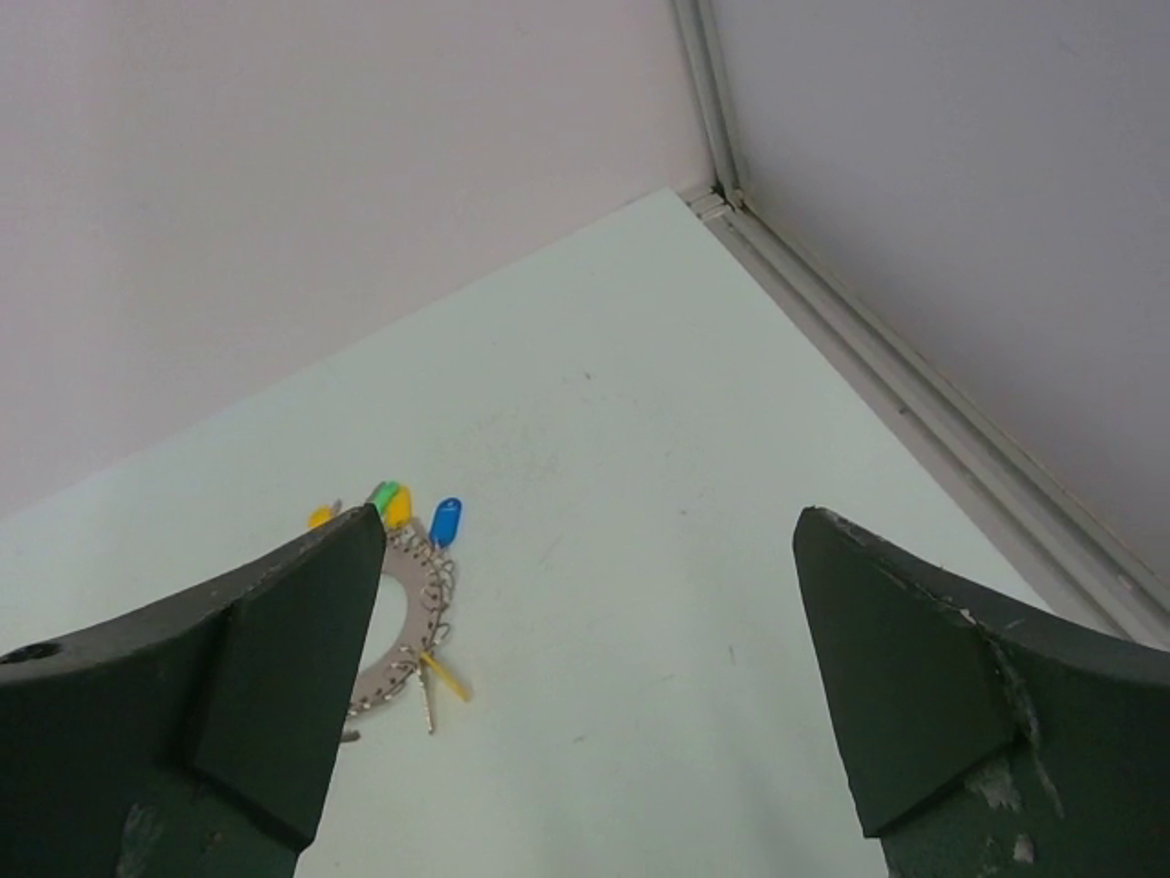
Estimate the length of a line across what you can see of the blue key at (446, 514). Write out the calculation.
Real span ≈ 4.2 cm
Edge pixels: (439, 545), (451, 497)
Apparent span = √((451 - 439)² + (545 - 497)²) = 49 px
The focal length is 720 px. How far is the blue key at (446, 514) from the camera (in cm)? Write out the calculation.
Distance from the camera = focal length · real span / apparent span = 720 · 4.2 / 49 = 61.7 cm
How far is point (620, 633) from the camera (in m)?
0.469
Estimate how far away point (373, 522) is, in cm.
14.7
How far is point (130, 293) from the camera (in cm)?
70.7
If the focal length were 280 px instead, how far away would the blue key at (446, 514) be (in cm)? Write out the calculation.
Distance from the camera = focal length · real span / apparent span = 280 · 4.2 / 49 = 24.0 cm
